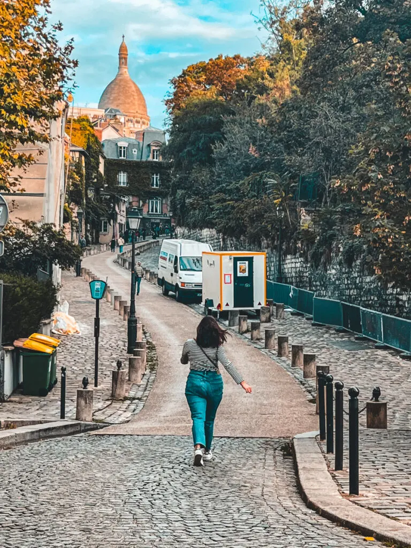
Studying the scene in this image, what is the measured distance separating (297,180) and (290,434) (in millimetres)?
31835

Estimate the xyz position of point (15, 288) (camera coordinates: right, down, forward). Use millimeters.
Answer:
(-3774, 293, 15977)

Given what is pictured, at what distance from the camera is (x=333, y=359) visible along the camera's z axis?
19750 mm

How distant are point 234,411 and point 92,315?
16.7 m

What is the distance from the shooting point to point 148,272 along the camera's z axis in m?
47.4

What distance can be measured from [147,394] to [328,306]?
11.9m

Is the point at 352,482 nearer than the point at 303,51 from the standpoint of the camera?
Yes

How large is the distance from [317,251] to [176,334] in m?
9.85

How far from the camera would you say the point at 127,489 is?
7152 mm

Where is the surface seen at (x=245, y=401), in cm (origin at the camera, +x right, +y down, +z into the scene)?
(74, 236, 1492)

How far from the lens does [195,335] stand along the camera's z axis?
82.5ft

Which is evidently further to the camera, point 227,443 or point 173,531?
point 227,443

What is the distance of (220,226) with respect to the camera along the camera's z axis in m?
47.4

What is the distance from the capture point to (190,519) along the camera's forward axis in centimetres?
598

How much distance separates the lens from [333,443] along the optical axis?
9.59 metres

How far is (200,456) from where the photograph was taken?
8.37 m

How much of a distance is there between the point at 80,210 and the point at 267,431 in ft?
192

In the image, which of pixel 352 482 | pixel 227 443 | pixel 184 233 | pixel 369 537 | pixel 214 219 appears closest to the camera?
pixel 369 537

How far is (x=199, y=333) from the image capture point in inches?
349

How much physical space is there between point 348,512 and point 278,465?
2.79 m

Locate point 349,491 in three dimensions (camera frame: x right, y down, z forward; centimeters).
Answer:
(123, 186, 686)

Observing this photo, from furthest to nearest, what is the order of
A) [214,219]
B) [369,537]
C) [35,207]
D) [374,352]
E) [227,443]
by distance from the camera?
[214,219] → [35,207] → [374,352] → [227,443] → [369,537]

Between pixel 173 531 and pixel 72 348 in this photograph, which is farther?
pixel 72 348
